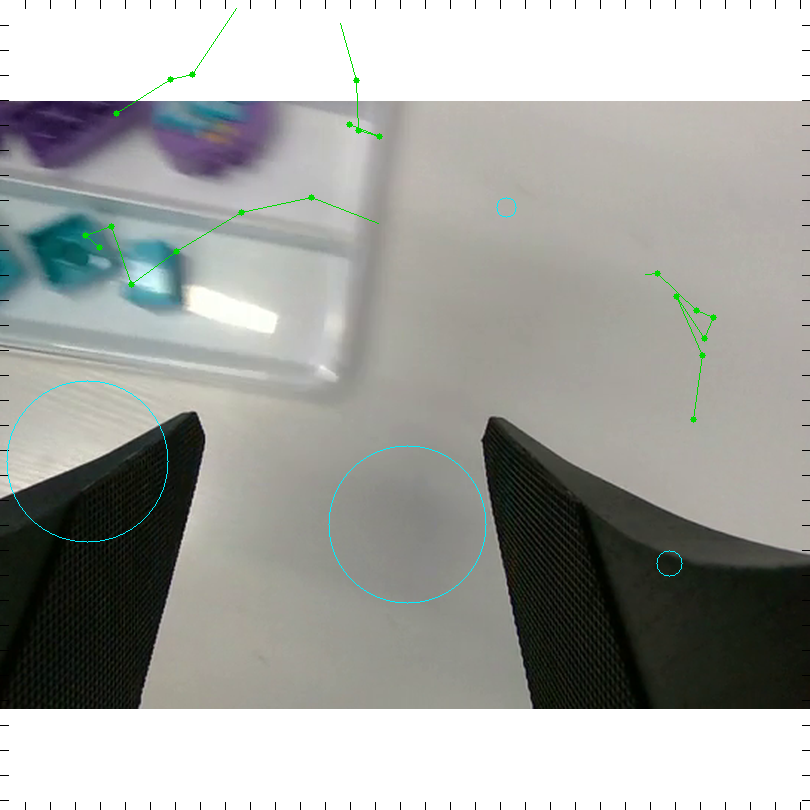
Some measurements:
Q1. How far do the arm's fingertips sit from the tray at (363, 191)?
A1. 224 mm.

